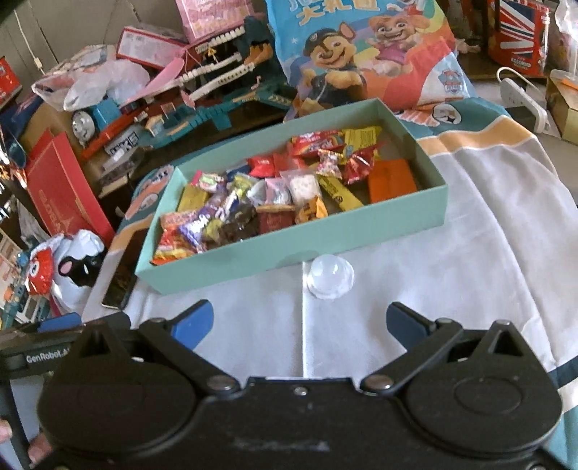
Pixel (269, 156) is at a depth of 0.437 metres.
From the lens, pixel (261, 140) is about 0.424 metres away.
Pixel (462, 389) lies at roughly 0.046 metres from the camera.
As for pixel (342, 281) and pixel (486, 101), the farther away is pixel (486, 101).
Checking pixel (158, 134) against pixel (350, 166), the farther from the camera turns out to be pixel (158, 134).
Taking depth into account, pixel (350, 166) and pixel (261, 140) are 0.187 metres apart.
